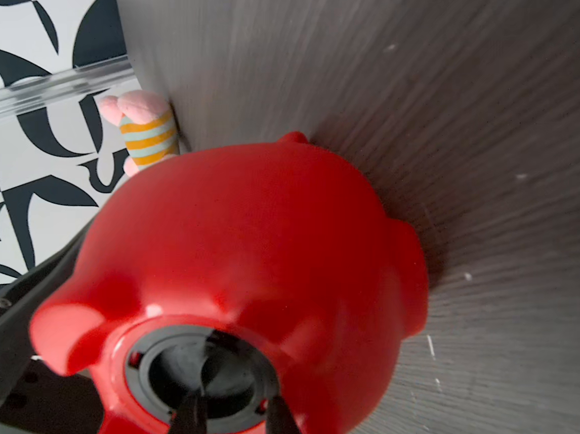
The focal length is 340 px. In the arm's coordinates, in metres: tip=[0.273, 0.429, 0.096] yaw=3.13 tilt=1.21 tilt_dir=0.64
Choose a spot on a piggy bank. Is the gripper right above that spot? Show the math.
Piggy bank: at (246, 286)
Going straight down, the gripper lands at: (464, 289)
Offset right in the image ≈ -0.021 m
Offset up in the image ≈ 0.032 m
Image right, in the arm's axes = (cos(yaw), sin(yaw)) = (cos(3.13), sin(3.13)) = (-1.000, 0.012)
Image up, in the arm's axes = (-sin(yaw), cos(yaw)) = (-0.012, -1.000)
Move = offset right × image right + offset up × image up = -0.021 × (-1.000, 0.012) + 0.032 × (-0.012, -1.000) = (0.021, -0.032) m
New position = tip + move = (0.273, 0.429) + (0.021, -0.032) = (0.294, 0.397) m
Length of the move = √(0.021² + (-0.032)²) = 0.038 m
Lined up (within 0.02 m)? 0.038 ≥ 0.02, so no
